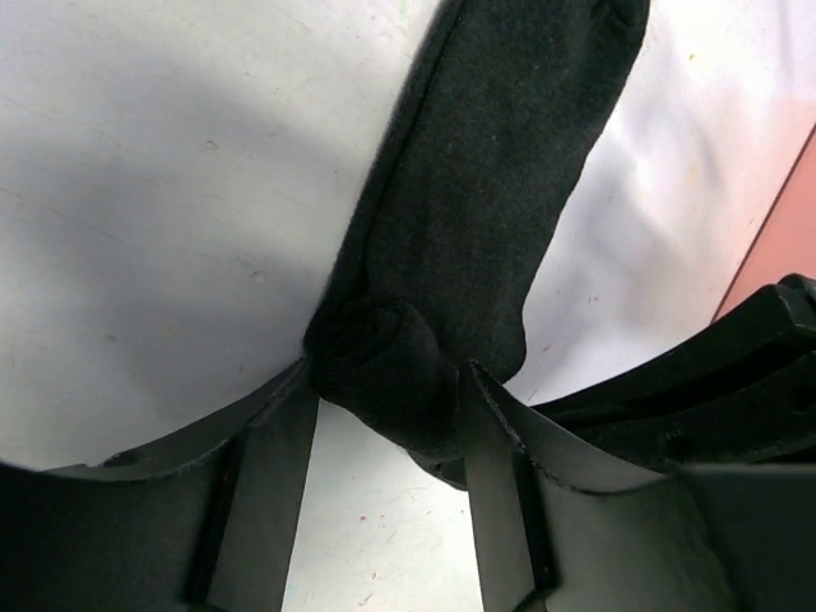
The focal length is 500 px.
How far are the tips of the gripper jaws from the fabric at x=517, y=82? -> Looks like 9.9 cm.
